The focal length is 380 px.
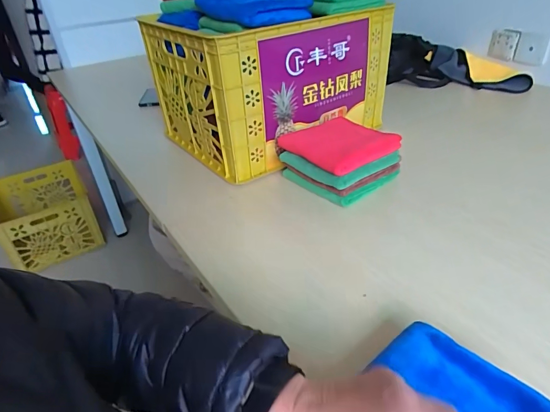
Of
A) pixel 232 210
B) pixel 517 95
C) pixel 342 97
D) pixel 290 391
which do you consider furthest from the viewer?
pixel 517 95

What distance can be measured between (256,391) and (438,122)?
1.087 meters

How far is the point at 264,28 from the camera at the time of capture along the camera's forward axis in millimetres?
650

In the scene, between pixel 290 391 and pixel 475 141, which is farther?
pixel 475 141

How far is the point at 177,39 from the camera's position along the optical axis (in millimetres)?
738

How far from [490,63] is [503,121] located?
0.326 m

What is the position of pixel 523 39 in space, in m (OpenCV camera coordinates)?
(0.870, -0.585, 1.282)

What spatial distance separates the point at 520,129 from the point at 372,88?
0.564 m

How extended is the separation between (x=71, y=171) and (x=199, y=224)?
6.531ft

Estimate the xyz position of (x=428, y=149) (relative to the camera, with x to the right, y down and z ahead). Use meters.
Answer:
(0.432, -0.159, 1.046)

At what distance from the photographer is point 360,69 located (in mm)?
844

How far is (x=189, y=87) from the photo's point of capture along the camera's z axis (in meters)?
0.782

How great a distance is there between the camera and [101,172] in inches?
79.67

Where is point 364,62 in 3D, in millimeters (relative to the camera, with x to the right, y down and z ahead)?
(204, -330, 849)

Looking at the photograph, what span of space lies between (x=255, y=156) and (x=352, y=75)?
0.292m

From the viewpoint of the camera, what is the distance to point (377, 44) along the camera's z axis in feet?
2.846

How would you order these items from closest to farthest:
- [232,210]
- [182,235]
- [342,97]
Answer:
[182,235] → [232,210] → [342,97]

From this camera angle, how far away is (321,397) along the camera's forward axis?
293mm

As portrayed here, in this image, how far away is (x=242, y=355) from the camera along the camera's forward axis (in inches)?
12.02

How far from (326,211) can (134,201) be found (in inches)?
69.47

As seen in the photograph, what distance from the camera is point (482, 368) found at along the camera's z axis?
361mm

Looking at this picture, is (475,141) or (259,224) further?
(475,141)

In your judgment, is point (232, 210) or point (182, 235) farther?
point (232, 210)
